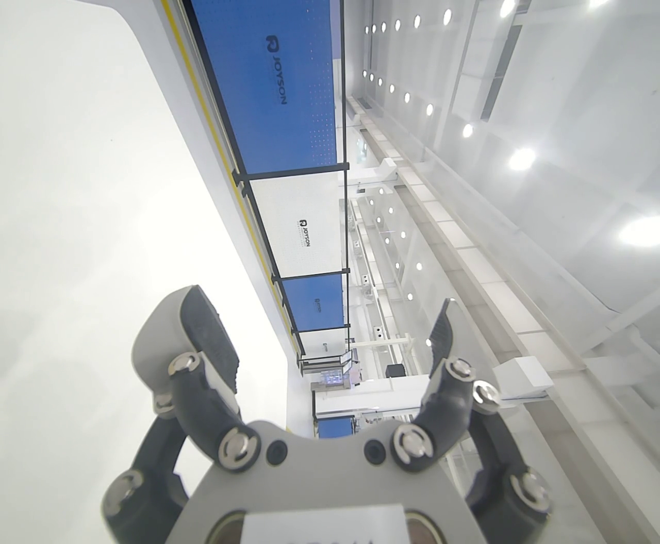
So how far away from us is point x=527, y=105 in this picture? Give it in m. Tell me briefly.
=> About 2.91 metres from the camera.
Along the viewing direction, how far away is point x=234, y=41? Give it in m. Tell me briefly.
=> Depth: 1.49 metres.
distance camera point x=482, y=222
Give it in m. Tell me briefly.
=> Somewhere near 3.98 metres.
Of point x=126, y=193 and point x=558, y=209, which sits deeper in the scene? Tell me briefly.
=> Probably point x=558, y=209.
